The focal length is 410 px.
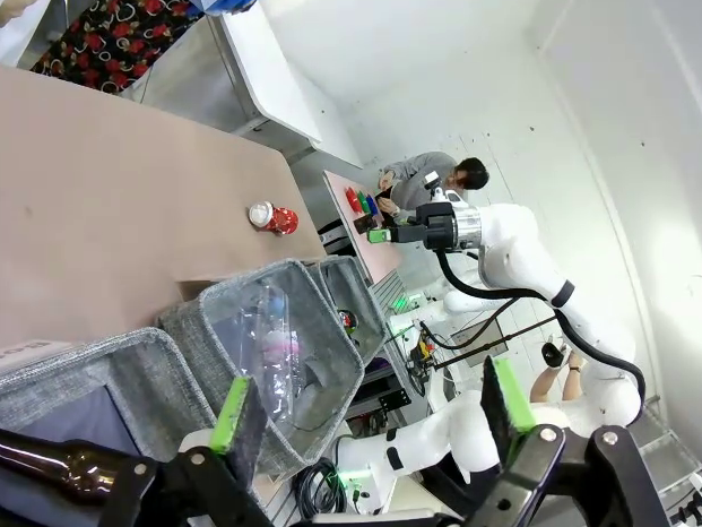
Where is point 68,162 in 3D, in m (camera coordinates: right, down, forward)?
(-0.319, -0.115, 0.376)

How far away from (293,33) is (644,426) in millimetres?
4487

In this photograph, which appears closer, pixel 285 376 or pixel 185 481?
pixel 185 481

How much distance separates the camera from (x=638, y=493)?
0.07 metres

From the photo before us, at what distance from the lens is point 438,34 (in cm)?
280.7

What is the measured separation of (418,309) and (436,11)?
2103 millimetres

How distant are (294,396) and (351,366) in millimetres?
106

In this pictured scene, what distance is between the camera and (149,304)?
430 millimetres

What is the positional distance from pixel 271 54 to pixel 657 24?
6.754 ft

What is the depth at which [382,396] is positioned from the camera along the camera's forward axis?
6.695 feet

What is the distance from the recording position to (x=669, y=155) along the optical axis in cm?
195.3

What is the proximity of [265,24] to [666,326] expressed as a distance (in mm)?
3508

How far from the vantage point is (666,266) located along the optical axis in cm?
241.2

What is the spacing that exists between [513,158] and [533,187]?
0.974ft

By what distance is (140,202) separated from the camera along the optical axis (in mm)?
479

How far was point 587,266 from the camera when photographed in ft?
10.30

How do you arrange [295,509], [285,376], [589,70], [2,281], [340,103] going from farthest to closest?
[340,103] → [589,70] → [295,509] → [285,376] → [2,281]

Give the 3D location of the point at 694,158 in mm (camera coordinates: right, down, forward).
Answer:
(2000, -617, 1725)

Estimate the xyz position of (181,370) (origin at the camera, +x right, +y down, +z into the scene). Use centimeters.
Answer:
(-15.0, 9.4, 33.2)

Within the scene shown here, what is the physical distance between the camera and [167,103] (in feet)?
6.40

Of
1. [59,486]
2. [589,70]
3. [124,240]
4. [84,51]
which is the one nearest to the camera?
[59,486]

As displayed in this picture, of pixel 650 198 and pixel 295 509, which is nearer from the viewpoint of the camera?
pixel 295 509
